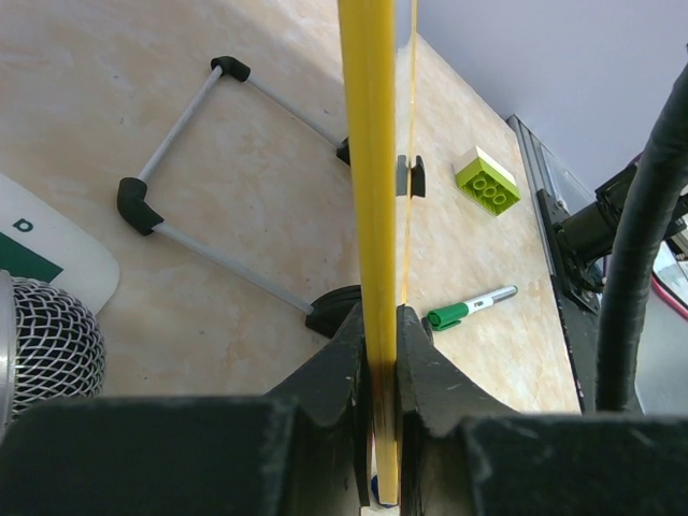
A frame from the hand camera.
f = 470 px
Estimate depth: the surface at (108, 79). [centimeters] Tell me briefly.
In this image, the depth of the surface at (108, 79) is roughly 23.7cm.

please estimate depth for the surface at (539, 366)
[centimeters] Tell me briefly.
From where the picture was taken, the surface at (539, 366) is about 37.5cm away.

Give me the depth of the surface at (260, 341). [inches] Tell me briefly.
The camera sees the surface at (260, 341) at a depth of 8.4in.

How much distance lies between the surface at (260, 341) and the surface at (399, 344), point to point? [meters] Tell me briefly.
The real-world distance between the surface at (260, 341) and the surface at (399, 344) is approximately 0.119m.

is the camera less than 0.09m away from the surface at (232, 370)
No.

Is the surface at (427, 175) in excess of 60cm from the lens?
No.

